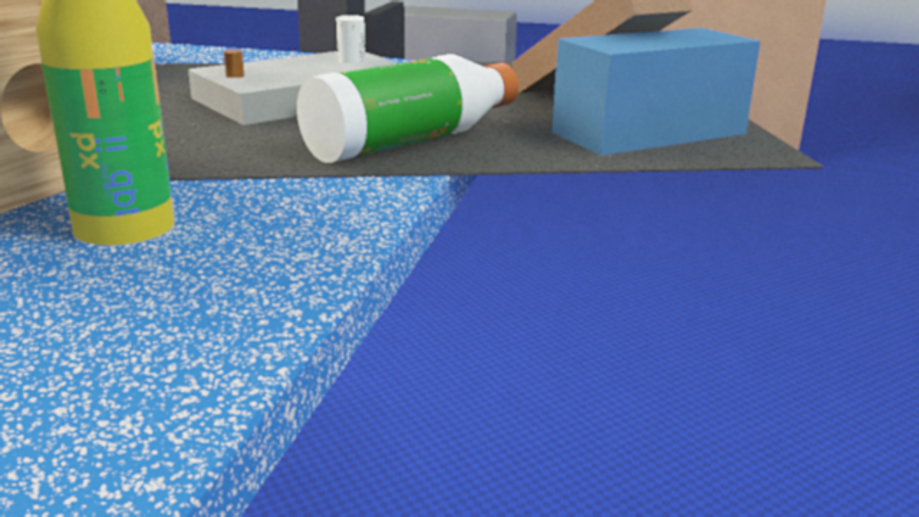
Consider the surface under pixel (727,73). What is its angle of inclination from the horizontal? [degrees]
90°

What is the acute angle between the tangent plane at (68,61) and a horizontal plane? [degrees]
90°

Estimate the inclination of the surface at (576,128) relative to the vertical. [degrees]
0°

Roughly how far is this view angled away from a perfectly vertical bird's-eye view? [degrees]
66°

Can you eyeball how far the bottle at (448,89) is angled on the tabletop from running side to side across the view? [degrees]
42°

